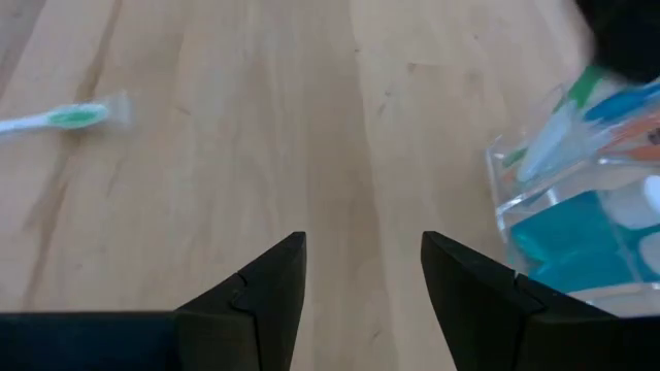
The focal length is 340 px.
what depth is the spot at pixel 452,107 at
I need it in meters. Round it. 0.29 meters
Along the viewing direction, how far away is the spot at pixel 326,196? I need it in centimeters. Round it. 22 centimeters
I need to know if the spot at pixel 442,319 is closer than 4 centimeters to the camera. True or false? False
